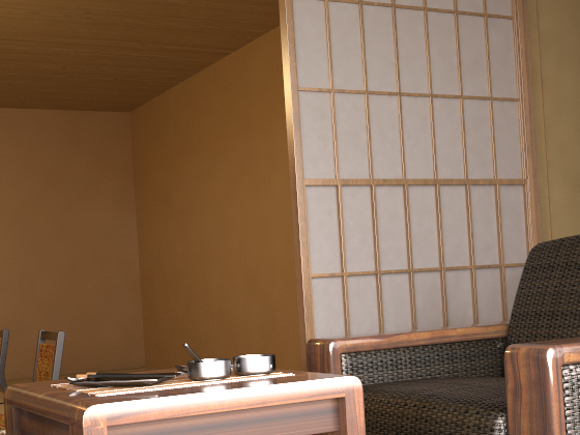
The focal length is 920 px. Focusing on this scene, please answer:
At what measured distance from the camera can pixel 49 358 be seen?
420 centimetres

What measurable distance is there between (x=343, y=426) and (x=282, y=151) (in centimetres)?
490

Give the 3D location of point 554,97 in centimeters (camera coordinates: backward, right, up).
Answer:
(-357, 98, 44)

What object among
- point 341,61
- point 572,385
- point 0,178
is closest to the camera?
point 572,385

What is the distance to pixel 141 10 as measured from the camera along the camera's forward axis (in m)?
5.92

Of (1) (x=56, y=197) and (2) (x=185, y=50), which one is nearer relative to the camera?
(2) (x=185, y=50)

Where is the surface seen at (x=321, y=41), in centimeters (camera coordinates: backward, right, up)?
(-404, 13, 75)

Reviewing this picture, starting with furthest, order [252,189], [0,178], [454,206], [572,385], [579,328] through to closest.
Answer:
[0,178] > [252,189] > [454,206] > [579,328] > [572,385]

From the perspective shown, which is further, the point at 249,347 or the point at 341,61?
the point at 249,347

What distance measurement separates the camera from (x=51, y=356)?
4.17 meters

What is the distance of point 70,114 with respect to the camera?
869 cm

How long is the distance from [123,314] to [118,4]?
378 centimetres

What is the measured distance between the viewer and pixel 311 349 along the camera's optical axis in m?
2.47

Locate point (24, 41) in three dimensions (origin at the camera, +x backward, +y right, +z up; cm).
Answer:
(-637, -185, 122)

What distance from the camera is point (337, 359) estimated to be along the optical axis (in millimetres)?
2406

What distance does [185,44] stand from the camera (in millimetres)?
6772

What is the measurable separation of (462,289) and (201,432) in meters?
2.81

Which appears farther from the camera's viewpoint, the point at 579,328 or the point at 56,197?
the point at 56,197

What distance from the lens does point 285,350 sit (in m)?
6.50

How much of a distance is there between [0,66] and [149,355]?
3.15 m

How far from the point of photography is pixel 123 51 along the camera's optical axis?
6.82 m

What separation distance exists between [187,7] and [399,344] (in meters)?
3.93

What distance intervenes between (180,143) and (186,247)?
0.90 meters
